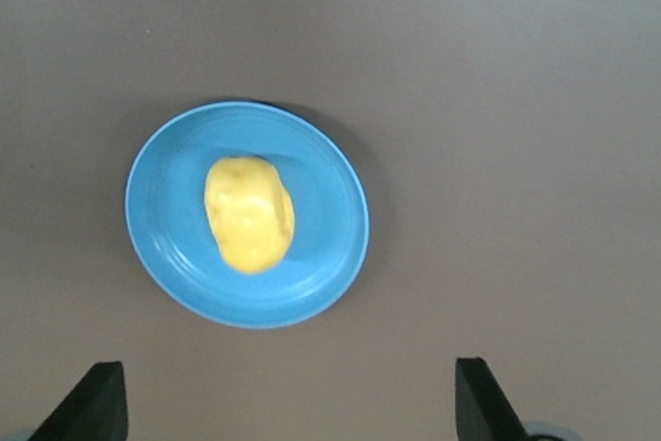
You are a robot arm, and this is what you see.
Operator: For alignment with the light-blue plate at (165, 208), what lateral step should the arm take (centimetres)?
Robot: About 12.1 centimetres left.
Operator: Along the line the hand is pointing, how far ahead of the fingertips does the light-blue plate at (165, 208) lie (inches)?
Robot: 12.0 inches or so.
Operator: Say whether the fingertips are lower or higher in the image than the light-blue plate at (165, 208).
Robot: In the image, the fingertips appear lower than the light-blue plate at (165, 208).
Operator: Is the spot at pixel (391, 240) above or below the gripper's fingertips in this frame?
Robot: In the frame, the spot at pixel (391, 240) is above the gripper's fingertips.
